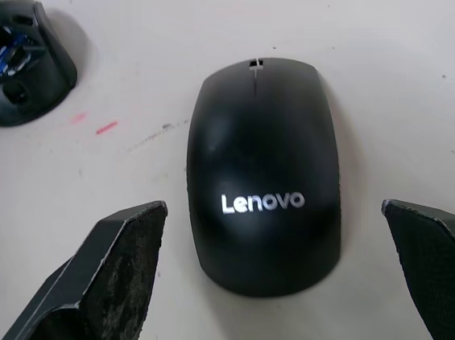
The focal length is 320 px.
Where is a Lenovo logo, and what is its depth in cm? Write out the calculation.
Pixel: (241, 204)
Edges: (221, 204), (304, 201)
Size in the image = sqrt((304 - 221)**2 + (204 - 201)**2) = 83 px
True size ~ 2.7 cm
Depth = focal length * true size / size in the image = 320 * 2.7 / 83 = 10.4 cm
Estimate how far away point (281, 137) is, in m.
0.11
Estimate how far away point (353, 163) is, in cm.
12.8
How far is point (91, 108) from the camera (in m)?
0.17
